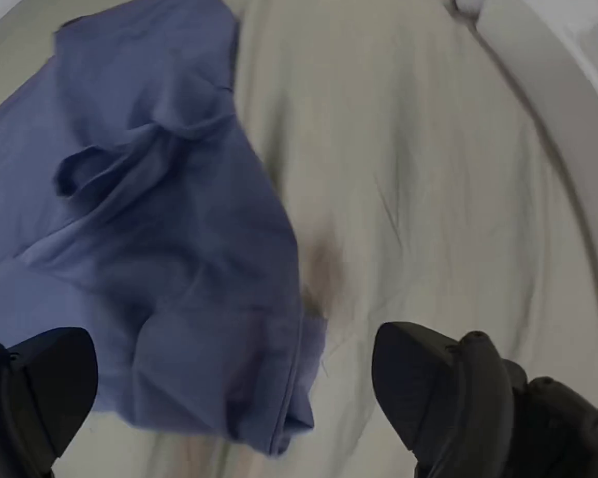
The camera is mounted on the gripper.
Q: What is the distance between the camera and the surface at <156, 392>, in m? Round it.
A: 0.14 m.
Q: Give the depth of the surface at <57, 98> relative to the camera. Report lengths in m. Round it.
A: 0.21 m.
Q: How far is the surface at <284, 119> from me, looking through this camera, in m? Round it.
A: 0.17 m.
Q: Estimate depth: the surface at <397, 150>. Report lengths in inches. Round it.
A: 6 in.
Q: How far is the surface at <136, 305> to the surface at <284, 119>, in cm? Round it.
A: 15 cm.
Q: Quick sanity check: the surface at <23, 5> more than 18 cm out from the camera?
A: Yes.
